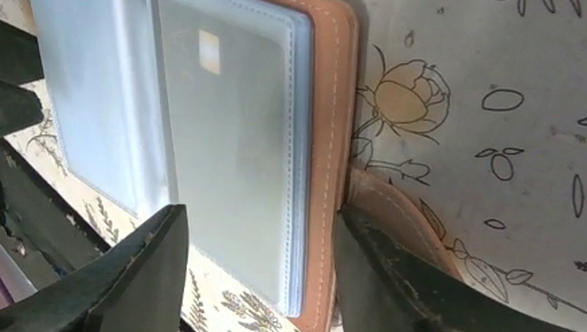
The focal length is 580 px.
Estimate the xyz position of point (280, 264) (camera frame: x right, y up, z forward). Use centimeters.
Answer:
(-0.4, -2.8, 16.7)

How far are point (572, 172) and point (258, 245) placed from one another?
0.091 metres

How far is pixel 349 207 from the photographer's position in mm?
149

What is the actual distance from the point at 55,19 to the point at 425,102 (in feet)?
0.460

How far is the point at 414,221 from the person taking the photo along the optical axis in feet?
0.453

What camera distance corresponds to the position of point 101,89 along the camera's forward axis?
0.196 m

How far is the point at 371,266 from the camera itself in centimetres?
10.0

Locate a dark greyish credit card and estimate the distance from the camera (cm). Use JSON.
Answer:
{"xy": [231, 129], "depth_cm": 15.8}

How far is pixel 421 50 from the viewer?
0.119 metres

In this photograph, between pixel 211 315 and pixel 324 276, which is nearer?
pixel 324 276

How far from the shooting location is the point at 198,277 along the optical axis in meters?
0.232

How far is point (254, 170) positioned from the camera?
0.518ft

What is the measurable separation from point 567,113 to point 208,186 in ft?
0.345

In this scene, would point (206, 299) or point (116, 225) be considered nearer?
point (206, 299)

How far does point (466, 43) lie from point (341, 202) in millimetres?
54

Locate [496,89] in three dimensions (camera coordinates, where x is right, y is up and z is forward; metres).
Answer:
(0.038, 0.014, 0.111)

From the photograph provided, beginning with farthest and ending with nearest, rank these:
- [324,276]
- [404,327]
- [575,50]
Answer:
[324,276], [575,50], [404,327]

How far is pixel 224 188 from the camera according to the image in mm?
171
